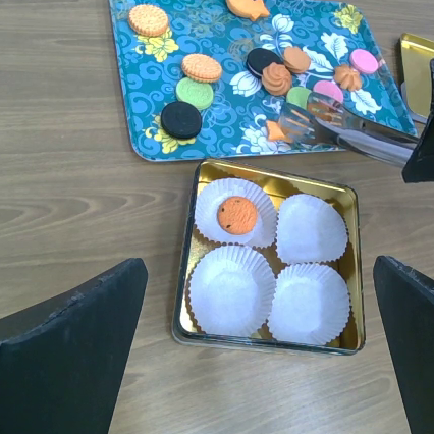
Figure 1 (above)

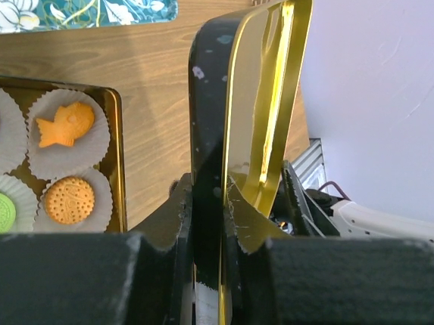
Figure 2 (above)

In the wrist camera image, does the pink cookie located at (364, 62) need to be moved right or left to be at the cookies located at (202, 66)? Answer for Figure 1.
Left

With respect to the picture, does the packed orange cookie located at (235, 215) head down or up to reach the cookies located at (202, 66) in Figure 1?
Up

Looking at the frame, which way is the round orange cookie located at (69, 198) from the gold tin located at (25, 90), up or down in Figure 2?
Down

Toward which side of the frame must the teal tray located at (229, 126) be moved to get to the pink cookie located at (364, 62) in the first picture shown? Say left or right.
Right

